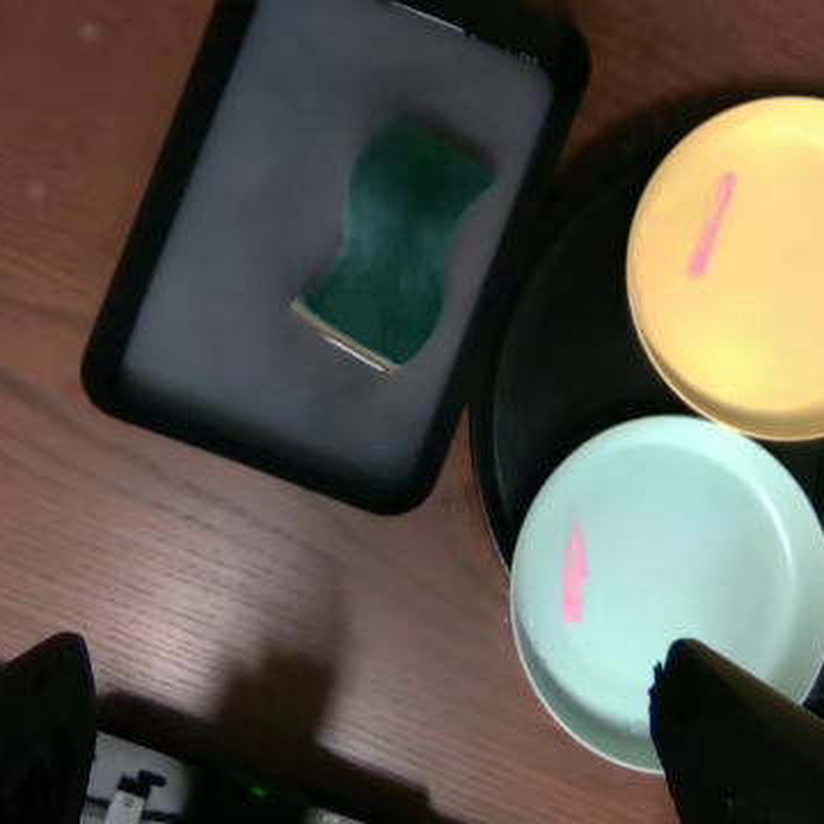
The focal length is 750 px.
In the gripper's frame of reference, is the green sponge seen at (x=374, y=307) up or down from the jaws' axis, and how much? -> Down: 0.048 meters
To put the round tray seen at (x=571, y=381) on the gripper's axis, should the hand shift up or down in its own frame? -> Down
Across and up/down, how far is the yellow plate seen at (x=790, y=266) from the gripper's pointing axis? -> Right: 0.234 meters, down: 0.038 meters
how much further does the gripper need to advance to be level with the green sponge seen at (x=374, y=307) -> 0.296 meters
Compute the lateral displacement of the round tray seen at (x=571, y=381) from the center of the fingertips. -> Right: 0.109 meters
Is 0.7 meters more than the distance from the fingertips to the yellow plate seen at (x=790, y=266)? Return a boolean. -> True
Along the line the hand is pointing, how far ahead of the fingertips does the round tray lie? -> 0.312 meters
